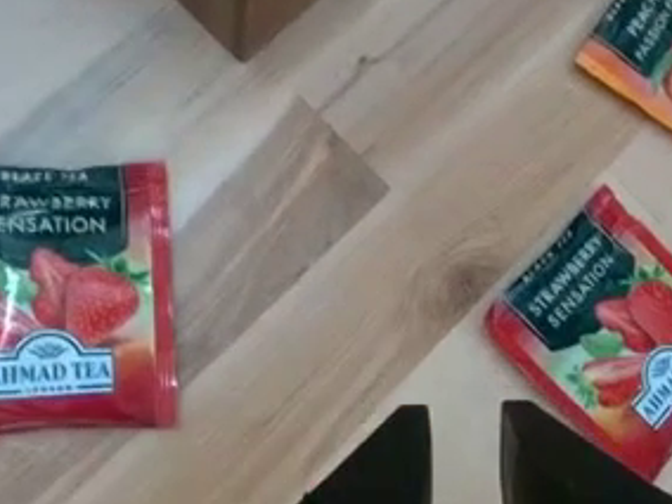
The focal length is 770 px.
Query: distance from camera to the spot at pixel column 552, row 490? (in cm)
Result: 7.6 cm
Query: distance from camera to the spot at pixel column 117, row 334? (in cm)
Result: 21.5 cm
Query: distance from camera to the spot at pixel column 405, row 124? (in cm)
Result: 24.3 cm
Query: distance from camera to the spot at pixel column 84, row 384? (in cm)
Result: 21.0 cm
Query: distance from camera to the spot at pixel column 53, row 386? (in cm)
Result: 20.8 cm
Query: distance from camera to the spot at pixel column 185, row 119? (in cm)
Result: 23.4 cm
